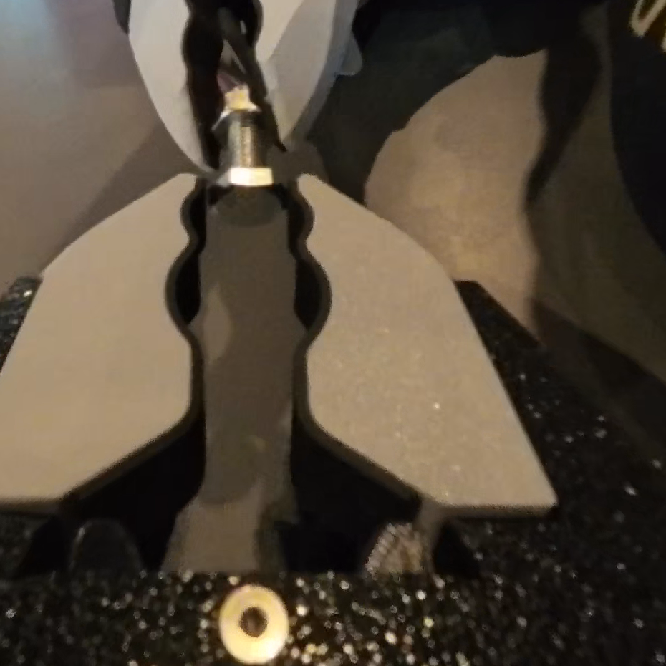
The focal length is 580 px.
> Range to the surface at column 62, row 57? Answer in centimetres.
27
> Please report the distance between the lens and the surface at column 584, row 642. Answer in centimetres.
6
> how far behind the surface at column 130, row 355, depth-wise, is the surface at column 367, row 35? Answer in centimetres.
18
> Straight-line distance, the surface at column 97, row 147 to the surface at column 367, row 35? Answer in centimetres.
14
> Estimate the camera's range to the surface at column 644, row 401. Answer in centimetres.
18
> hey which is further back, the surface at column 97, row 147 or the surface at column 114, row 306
surface at column 97, row 147
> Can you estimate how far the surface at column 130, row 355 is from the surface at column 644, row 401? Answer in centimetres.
15
